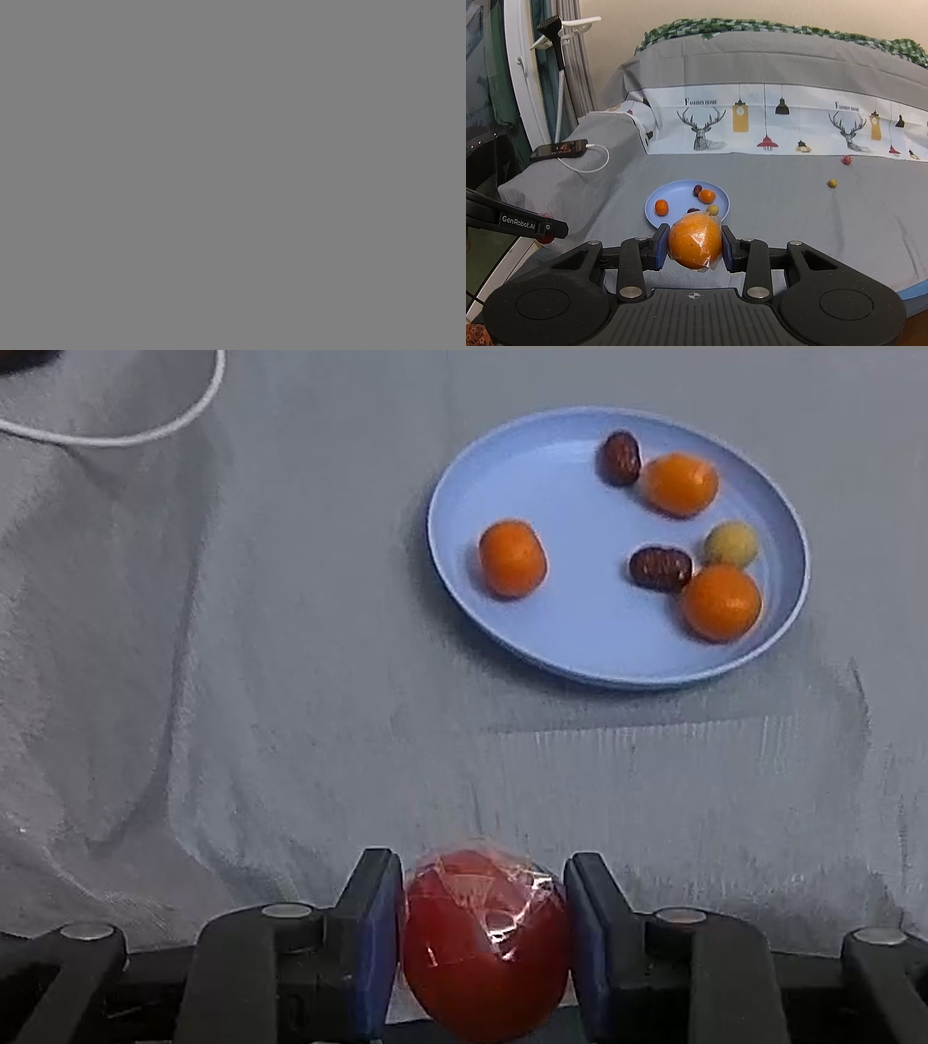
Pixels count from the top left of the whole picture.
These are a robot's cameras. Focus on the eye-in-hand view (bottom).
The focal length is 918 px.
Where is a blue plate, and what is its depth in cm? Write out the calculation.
Pixel: (516, 638)
Edges: (440, 475), (790, 622)
Size in pixels = √((790 − 440)² + (622 − 475)²) = 380 px
True size ≈ 19.6 cm
Depth = focal length × true size ÷ size in pixels = 918 × 19.6 ÷ 380 = 47.3 cm
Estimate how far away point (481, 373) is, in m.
0.577
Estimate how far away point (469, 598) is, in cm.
44.8
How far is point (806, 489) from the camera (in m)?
0.512
